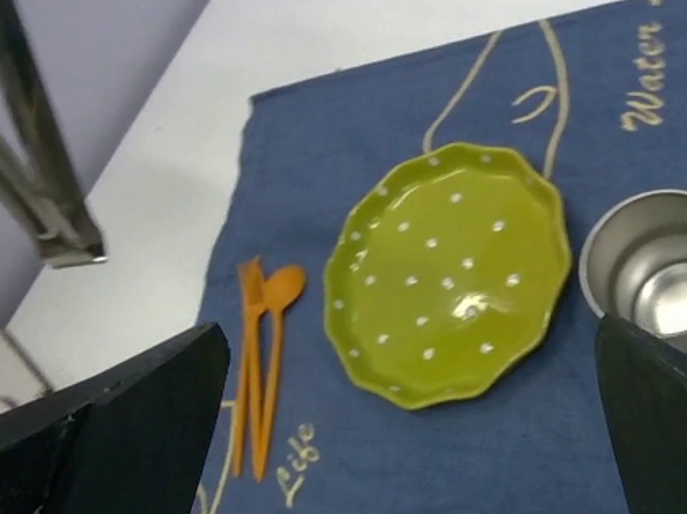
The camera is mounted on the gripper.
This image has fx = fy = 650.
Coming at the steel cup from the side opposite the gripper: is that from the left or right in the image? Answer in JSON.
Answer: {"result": "right"}
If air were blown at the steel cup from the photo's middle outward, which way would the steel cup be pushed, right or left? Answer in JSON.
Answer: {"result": "right"}
